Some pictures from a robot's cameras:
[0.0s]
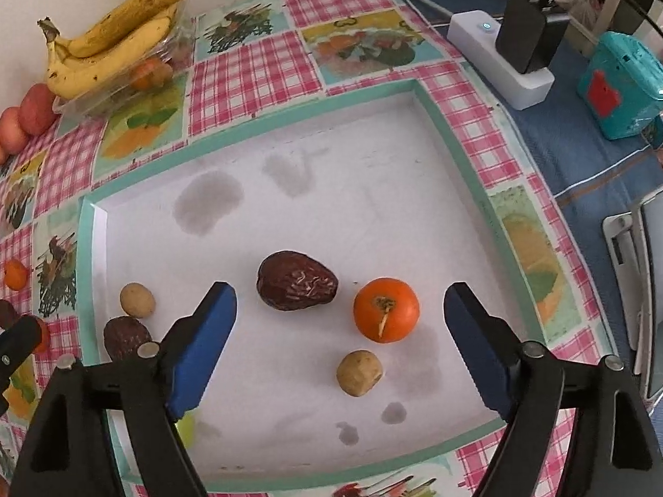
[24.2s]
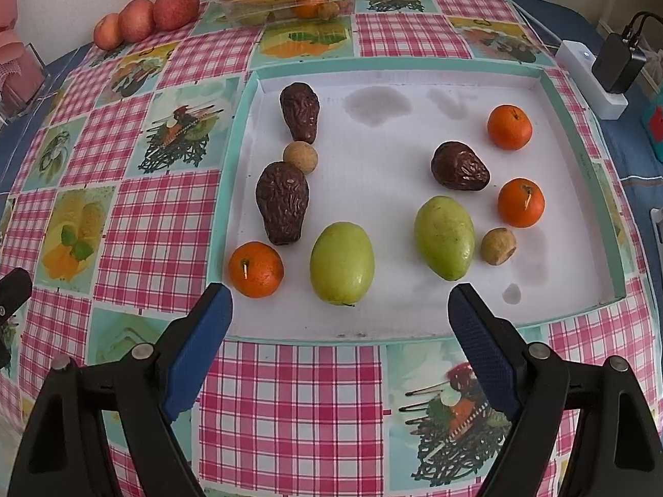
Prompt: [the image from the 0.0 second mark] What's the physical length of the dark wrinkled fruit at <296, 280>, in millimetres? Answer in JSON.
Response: {"answer_mm": 46}

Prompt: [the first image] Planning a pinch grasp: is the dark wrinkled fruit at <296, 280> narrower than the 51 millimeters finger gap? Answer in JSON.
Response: {"answer": true}

